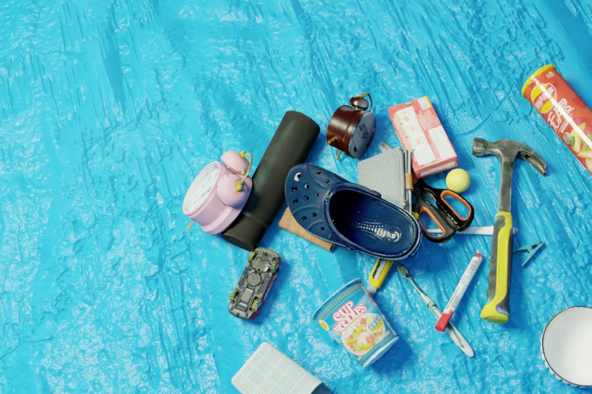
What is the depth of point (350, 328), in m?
0.91
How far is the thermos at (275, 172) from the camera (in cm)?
106.8
